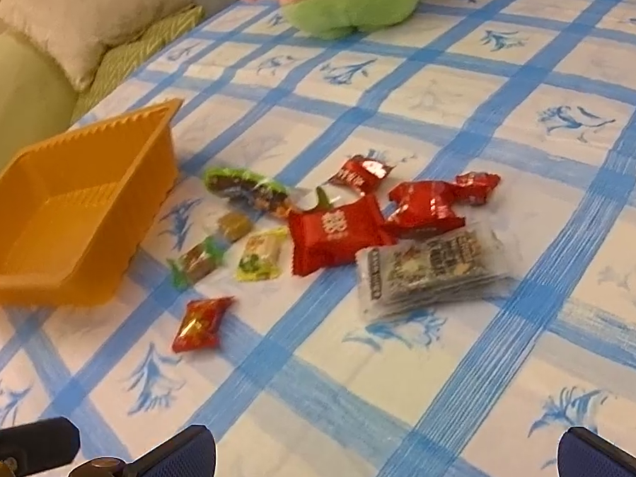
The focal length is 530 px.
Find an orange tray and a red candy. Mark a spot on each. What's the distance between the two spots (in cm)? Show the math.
Orange tray: at (55, 234), depth ≈ 47.9 cm
Red candy: at (330, 238), depth ≈ 32.9 cm
Difference in the image plane ≈ 31.7 cm
Depth difference = 47.9 - 32.9 = 15.0 cm
Total distance = sqrt(difference in the image plane^2 + depth difference^2) = sqrt(31.7^2 + 15.0^2) = 35.1 cm
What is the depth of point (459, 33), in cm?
51.3
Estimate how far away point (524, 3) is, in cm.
53.8
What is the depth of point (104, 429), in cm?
31.2
